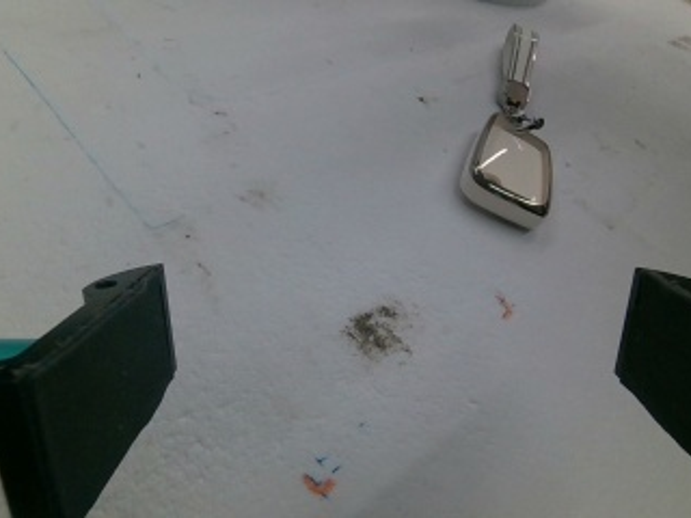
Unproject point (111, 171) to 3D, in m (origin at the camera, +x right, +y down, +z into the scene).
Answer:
(-0.091, -0.034, 0.181)

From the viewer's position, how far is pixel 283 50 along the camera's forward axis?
26.5cm

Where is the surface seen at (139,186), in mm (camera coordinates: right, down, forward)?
(-79, -28, 180)

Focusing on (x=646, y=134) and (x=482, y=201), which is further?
(x=646, y=134)

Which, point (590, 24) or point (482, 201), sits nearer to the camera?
point (482, 201)

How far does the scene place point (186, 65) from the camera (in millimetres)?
235

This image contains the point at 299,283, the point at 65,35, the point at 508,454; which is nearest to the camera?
the point at 508,454

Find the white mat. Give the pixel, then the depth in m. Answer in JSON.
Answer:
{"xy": [214, 130], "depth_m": 0.210}

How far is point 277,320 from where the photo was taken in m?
0.158

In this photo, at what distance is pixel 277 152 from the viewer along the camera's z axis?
210 mm

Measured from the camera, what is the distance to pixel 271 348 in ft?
0.495

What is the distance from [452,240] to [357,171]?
0.175ft

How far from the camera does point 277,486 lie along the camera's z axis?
126mm

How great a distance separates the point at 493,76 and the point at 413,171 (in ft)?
0.422

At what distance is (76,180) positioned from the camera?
0.175 meters

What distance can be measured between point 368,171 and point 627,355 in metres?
0.143

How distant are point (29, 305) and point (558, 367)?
17.9 centimetres

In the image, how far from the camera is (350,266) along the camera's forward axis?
0.179 metres
